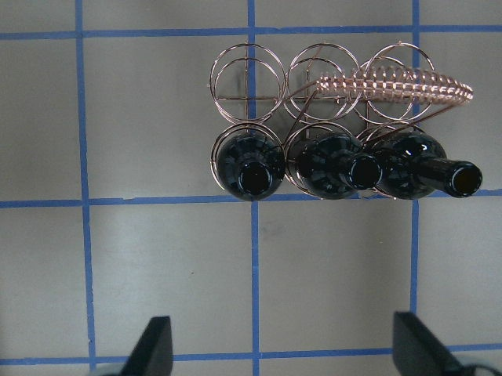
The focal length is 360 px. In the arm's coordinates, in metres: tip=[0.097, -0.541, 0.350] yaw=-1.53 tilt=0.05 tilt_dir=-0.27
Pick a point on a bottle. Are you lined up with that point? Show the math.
Bottle: pixel (417, 168)
Spot straight below the gripper: (258, 217)
Offset right in the picture ≈ 0.128 m
Offset up in the picture ≈ 0.065 m
Picture right, in the arm's axes = (cos(yaw), sin(yaw)) = (cos(-1.53), sin(-1.53)) = (0.041, -0.999)
Picture up, in the arm's axes = (-sin(yaw), cos(yaw)) = (0.999, 0.041)
Move = offset right × picture right + offset up × picture up = 0.128 × (0.041, -0.999) + 0.065 × (0.999, 0.041) = (0.070, -0.125) m
New position = tip + move = (0.097, -0.541) + (0.070, -0.125) = (0.167, -0.666) m
Length of the move = √(0.070² + (-0.125)²) = 0.143 m
Lined up (within 0.02 m)? 0.143 ≥ 0.02, so no
